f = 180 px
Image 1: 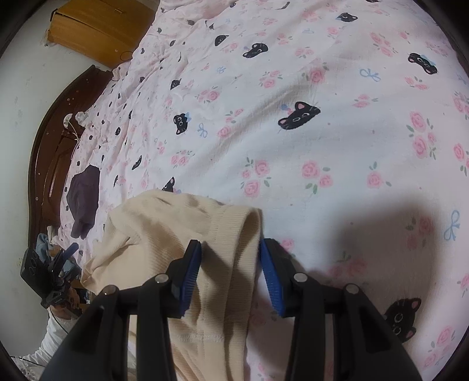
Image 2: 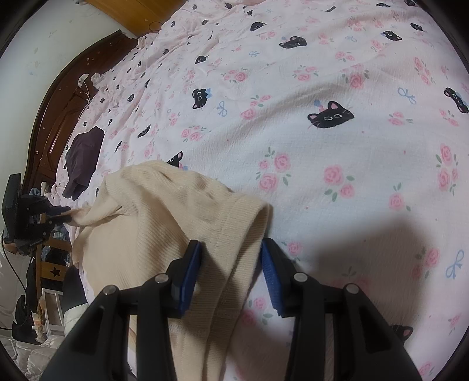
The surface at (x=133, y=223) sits 0.179 meters from the camera.
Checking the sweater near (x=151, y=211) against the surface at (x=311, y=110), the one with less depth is the surface at (x=311, y=110).
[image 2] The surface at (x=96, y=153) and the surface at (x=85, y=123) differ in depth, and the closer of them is the surface at (x=96, y=153).
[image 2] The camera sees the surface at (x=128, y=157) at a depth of 0.262 meters.
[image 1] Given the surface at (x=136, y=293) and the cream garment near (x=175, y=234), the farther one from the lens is the cream garment near (x=175, y=234).
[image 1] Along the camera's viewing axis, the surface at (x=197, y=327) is 0.107 meters out.
